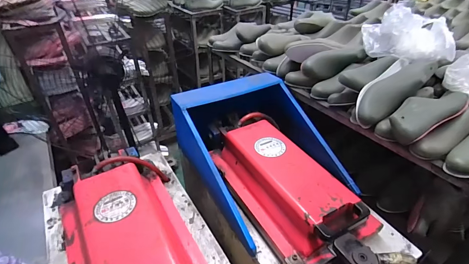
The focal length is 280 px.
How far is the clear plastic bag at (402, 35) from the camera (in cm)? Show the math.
Endpoints: (361, 30), (453, 35)
Actual size ≈ 29.0 cm
Apparent size = sqrt((453 - 361)^2 + (35 - 30)^2) = 92 px
Depth = focal length * actual size / apparent size = 280 * 29.0 / 92 = 88.3 cm
